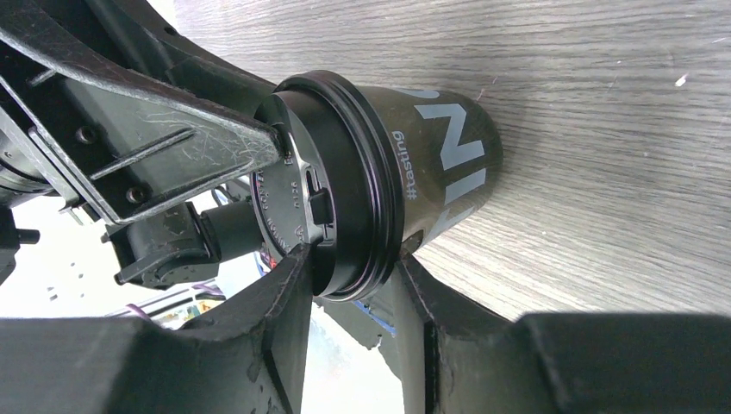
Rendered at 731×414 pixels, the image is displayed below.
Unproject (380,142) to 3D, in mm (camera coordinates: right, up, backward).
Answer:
(7, 23, -126)

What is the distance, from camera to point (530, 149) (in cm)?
17.0

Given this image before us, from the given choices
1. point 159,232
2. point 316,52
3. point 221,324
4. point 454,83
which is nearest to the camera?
point 221,324

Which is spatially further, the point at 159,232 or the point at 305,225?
the point at 159,232

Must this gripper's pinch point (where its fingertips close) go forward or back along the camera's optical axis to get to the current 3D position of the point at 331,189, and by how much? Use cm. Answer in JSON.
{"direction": "back", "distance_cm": 2.6}

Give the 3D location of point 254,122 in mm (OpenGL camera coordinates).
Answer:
(-42, 35, -146)

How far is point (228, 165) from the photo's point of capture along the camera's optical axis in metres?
0.15

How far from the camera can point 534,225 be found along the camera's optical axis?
0.18 m

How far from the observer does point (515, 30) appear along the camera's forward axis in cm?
16.0

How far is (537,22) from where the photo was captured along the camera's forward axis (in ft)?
0.50

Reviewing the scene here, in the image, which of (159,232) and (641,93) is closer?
(641,93)

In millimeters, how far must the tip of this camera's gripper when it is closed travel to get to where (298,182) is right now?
36

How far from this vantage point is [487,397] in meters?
0.05

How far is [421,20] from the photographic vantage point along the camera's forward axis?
197 millimetres

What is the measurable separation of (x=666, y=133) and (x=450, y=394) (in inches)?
4.97

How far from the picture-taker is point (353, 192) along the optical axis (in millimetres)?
125

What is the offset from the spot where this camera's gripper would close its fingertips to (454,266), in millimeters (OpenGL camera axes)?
(60, -16, -78)

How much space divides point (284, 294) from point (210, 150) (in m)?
0.08

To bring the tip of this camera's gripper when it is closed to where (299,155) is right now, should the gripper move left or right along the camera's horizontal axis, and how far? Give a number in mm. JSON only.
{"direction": "left", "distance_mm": 19}

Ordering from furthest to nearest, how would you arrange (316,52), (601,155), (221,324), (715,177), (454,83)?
(316,52), (454,83), (601,155), (715,177), (221,324)

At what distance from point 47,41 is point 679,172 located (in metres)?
0.23

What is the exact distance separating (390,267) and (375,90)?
0.230 feet

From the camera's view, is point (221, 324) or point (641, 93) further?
point (641, 93)

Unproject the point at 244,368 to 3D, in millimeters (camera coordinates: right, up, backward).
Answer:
(-20, -27, -65)

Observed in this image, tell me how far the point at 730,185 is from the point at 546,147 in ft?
0.20

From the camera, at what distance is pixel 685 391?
30 mm

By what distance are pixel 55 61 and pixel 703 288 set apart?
0.24m
